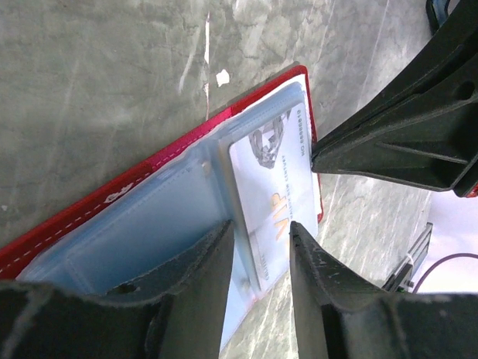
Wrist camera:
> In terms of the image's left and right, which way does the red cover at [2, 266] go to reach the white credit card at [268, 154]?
right
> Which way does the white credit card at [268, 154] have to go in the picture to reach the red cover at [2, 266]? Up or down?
down
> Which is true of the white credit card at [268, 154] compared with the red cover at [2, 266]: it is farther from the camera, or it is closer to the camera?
farther
